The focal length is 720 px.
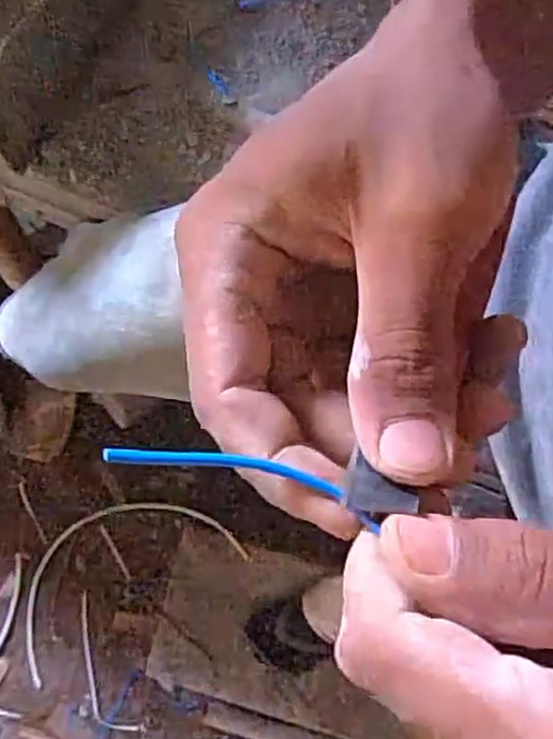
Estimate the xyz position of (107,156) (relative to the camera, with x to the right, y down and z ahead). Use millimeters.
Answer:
(-146, -184, 595)

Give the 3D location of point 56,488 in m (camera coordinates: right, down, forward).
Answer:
(-0.401, 0.209, 1.305)

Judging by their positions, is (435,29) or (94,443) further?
(94,443)

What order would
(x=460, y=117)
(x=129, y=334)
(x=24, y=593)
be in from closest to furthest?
(x=460, y=117)
(x=129, y=334)
(x=24, y=593)

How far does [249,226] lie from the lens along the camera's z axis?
186 millimetres

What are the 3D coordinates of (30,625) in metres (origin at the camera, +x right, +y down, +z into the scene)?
(-0.430, 0.437, 1.278)

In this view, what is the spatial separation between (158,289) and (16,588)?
0.962 meters

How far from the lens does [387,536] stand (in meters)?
0.172

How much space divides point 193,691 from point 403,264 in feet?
4.172

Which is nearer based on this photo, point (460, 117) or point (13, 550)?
point (460, 117)

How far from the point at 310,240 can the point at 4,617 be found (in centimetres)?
127.4

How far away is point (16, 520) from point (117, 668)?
308 mm

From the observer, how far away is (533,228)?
0.385 meters

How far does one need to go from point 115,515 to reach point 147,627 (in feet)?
0.656

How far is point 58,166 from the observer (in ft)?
1.930

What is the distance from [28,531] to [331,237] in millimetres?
1241

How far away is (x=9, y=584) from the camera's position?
4.214ft

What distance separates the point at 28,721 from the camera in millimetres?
1250

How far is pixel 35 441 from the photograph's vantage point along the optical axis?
1.307 metres

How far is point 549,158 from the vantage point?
15.29 inches

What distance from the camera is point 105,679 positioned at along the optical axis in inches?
50.83

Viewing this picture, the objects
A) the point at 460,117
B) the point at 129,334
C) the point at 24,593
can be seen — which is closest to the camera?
the point at 460,117

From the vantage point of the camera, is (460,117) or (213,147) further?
(213,147)
